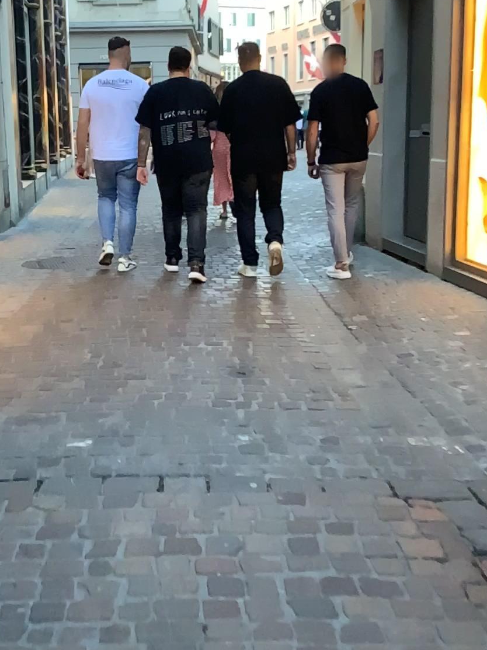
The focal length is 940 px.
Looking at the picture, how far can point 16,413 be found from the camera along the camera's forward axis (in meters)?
4.06

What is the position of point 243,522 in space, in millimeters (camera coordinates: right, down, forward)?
(-1, 615, 2959)

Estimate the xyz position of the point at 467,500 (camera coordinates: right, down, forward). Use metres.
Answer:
(0.75, 0.59, 3.25)

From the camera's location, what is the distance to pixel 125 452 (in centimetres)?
363

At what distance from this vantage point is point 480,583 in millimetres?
2685

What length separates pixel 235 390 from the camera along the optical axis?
14.6ft

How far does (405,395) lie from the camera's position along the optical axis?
4.45 meters

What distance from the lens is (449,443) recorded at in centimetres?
381

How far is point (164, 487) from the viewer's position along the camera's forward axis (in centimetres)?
327

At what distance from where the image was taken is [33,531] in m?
2.83

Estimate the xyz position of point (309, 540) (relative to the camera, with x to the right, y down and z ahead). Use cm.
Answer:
(19, 64, 283)

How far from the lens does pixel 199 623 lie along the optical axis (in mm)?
2451
